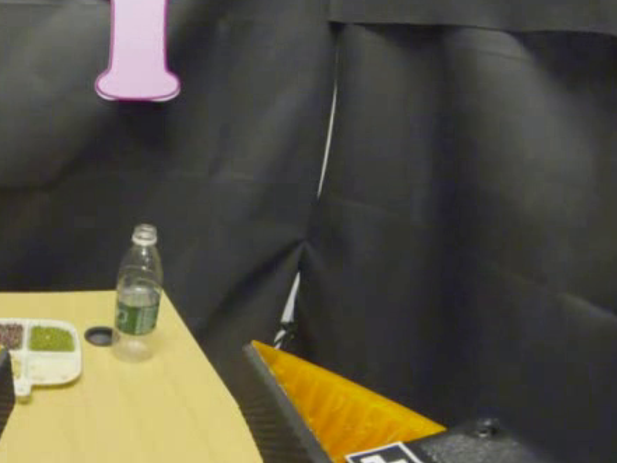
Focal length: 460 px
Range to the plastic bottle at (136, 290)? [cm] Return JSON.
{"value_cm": 52.5}
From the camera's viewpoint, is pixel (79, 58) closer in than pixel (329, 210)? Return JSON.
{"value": true}
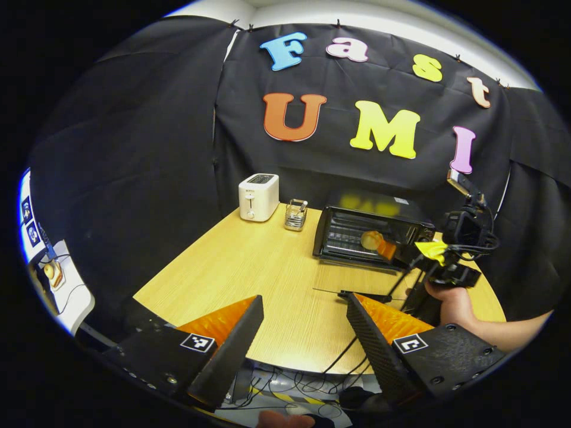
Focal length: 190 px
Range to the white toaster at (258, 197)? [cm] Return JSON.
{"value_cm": 65.1}
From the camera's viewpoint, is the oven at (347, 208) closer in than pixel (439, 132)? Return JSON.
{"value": true}
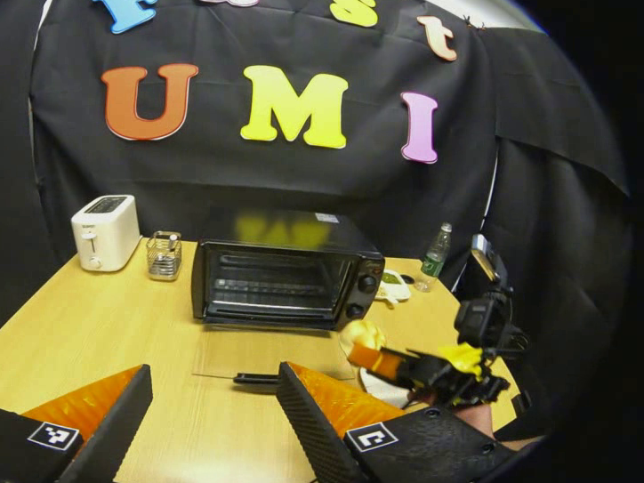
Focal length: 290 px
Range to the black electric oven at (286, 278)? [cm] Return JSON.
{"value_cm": 57.2}
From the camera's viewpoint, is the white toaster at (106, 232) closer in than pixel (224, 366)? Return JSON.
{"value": false}
